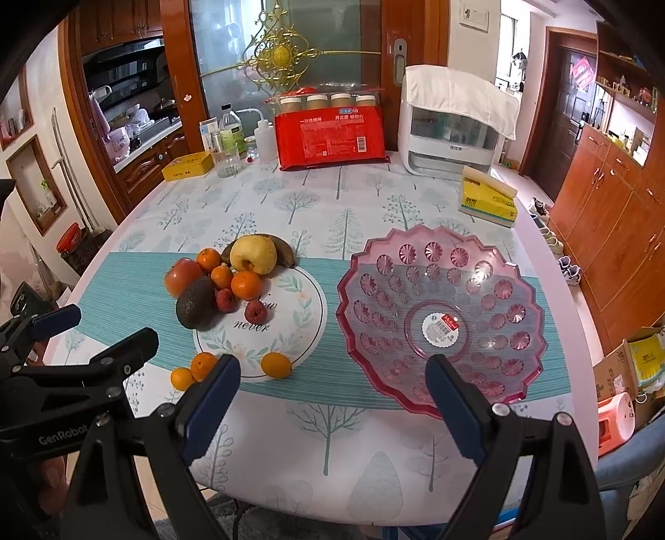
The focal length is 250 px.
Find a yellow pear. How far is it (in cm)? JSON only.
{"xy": [252, 252], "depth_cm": 35.0}
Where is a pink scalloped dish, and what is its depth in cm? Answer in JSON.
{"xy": [421, 293], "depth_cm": 35.2}
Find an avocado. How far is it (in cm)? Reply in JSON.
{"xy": [195, 306], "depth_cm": 30.6}
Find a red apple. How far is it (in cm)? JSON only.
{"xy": [185, 271], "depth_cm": 34.2}
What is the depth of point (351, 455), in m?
0.23
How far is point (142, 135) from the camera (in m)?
1.10
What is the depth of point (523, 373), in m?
0.21
